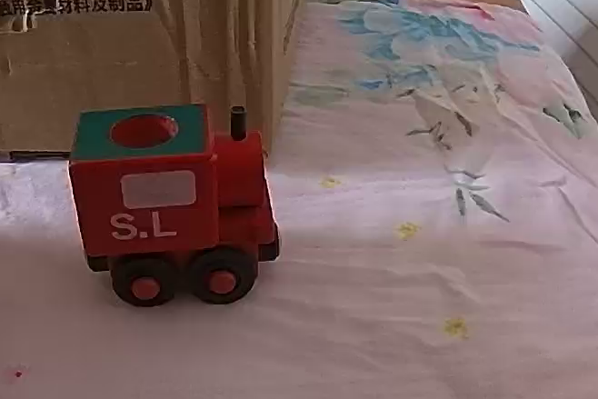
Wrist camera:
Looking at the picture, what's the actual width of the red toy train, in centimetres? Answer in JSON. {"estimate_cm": 4.9}
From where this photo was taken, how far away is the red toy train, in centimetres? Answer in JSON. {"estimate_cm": 16.6}
